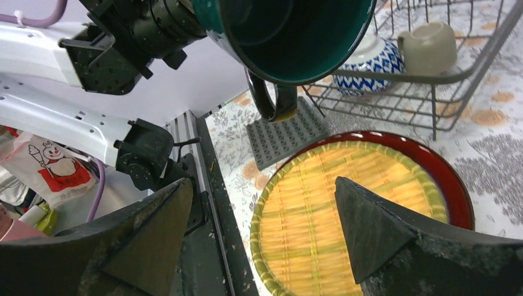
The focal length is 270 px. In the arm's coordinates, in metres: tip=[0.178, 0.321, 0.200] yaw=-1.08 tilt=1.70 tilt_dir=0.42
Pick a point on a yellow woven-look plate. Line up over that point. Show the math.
Yellow woven-look plate: pixel (298, 246)
Spot straight below the gripper: (331, 273)
Error right in the picture ≈ -0.027 m
Error up in the picture ≈ 0.030 m
Picture right, in the arm's axes = (cos(yaw), sin(yaw)) = (cos(-1.08), sin(-1.08)) = (0.471, -0.882)
Picture up, in the arm's axes = (-sin(yaw), cos(yaw)) = (0.882, 0.471)
Move = error right · picture right + error up · picture up = -0.027 · (0.471, -0.882) + 0.030 · (0.882, 0.471) = (0.014, 0.038) m
Goal = tip + move = (0.178, 0.321) + (0.014, 0.038) = (0.192, 0.359) m
Distance to move = √(0.014² + 0.038²) = 0.040 m
Already lined up (within 0.02 m)? 0.040 ≥ 0.02, so no
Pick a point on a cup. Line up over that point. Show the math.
Cup: pixel (425, 44)
Spot straight below the gripper: (331, 273)
Error right in the picture ≈ 0.186 m
Error up in the picture ≈ 0.260 m
Picture right, in the arm's axes = (cos(yaw), sin(yaw)) = (cos(-1.08), sin(-1.08)) = (0.471, -0.882)
Picture up, in the arm's axes = (-sin(yaw), cos(yaw)) = (0.882, 0.471)
Move = error right · picture right + error up · picture up = 0.186 · (0.471, -0.882) + 0.260 · (0.882, 0.471) = (0.317, -0.042) m
Goal = tip + move = (0.178, 0.321) + (0.317, -0.042) = (0.495, 0.279) m
Distance to move = √(0.317² + (-0.042)²) = 0.320 m
Already lined up (within 0.02 m)? 0.320 ≥ 0.02, so no
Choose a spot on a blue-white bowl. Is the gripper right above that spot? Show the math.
Blue-white bowl: pixel (376, 57)
Spot straight below the gripper: (331, 273)
Error right in the picture ≈ 0.128 m
Error up in the picture ≈ 0.284 m
Picture right, in the arm's axes = (cos(yaw), sin(yaw)) = (cos(-1.08), sin(-1.08)) = (0.471, -0.882)
Picture up, in the arm's axes = (-sin(yaw), cos(yaw)) = (0.882, 0.471)
Move = error right · picture right + error up · picture up = 0.128 · (0.471, -0.882) + 0.284 · (0.882, 0.471) = (0.311, 0.021) m
Goal = tip + move = (0.178, 0.321) + (0.311, 0.021) = (0.489, 0.342) m
Distance to move = √(0.311² + 0.021²) = 0.312 m
Lined up (within 0.02 m)? 0.312 ≥ 0.02, so no
